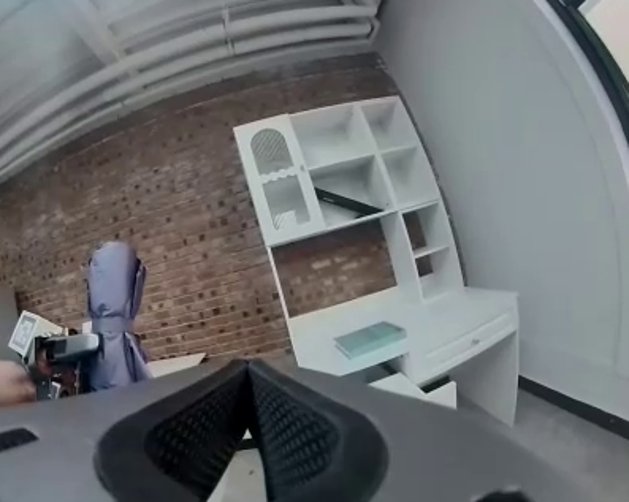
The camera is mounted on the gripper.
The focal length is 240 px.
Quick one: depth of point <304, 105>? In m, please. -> 1.526 m
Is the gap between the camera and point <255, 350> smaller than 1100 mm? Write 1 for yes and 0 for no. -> 0
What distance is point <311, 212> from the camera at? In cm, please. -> 115.5 cm
